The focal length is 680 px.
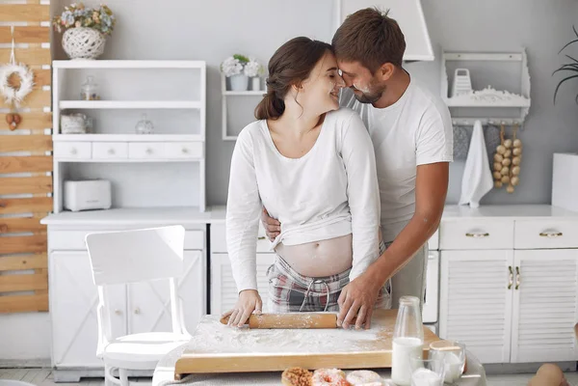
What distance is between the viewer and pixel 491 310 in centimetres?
359

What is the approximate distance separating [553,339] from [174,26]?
269cm

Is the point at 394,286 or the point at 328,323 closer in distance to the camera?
the point at 328,323

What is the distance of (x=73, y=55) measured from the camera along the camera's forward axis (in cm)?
360

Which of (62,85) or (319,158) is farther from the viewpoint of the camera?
(62,85)

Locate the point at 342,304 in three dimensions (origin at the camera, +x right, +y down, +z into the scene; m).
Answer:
(0.14, 0.28, 1.72)

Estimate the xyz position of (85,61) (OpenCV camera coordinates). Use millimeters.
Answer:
(-1069, -690, 3572)

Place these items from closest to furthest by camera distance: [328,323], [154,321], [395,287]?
[328,323]
[395,287]
[154,321]

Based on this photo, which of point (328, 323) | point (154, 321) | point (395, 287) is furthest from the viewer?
point (154, 321)

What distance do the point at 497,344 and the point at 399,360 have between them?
7.89 ft

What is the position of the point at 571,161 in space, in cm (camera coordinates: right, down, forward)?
(159, -18, 382)

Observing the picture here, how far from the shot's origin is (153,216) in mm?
3527

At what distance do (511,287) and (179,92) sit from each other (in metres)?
2.10

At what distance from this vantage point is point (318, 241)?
1868 mm

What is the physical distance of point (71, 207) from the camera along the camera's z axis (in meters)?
3.66

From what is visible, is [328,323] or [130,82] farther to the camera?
[130,82]

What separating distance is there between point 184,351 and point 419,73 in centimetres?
285

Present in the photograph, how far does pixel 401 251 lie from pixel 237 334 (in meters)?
0.49

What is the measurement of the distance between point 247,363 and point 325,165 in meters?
0.58

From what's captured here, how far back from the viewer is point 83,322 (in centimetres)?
347

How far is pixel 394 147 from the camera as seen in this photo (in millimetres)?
1942

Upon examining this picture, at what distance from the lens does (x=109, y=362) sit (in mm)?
2672

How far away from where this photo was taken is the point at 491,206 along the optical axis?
13.0 feet
